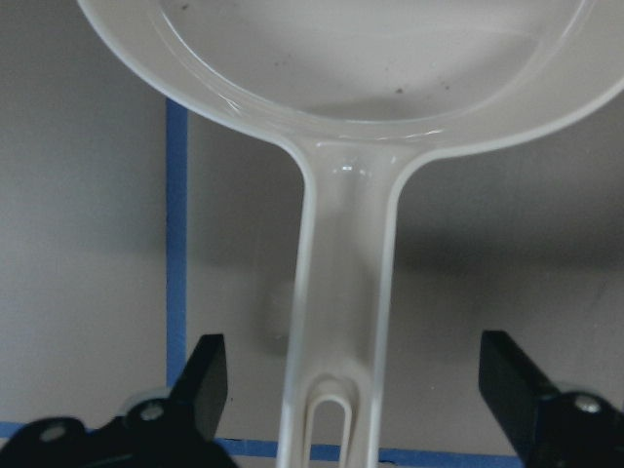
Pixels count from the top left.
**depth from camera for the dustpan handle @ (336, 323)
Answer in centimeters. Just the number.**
16.7

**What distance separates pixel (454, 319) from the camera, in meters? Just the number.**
0.225

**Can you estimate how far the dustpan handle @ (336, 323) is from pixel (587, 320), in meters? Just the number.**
0.139

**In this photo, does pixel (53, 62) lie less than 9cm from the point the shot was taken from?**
no

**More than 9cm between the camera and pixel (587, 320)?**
yes

